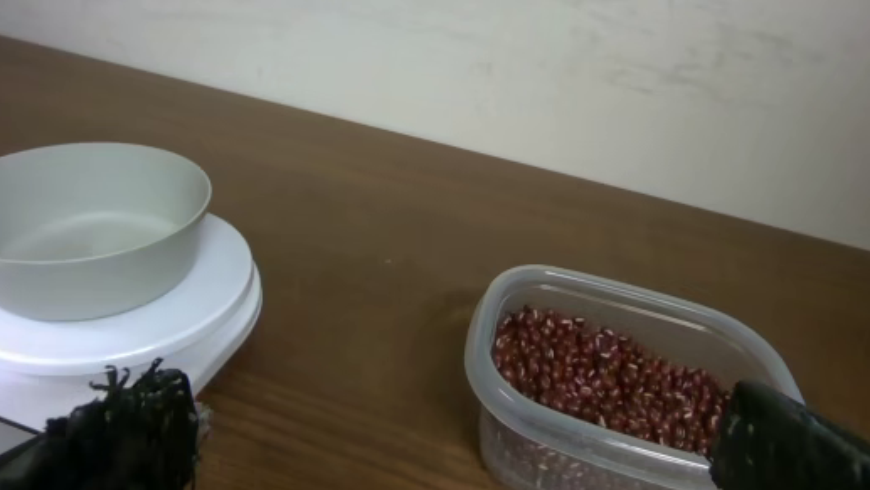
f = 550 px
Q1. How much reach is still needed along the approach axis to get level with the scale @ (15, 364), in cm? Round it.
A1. approx. 12 centimeters

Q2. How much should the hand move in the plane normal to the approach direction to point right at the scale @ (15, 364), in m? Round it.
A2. left 0.20 meters and down 0.10 meters

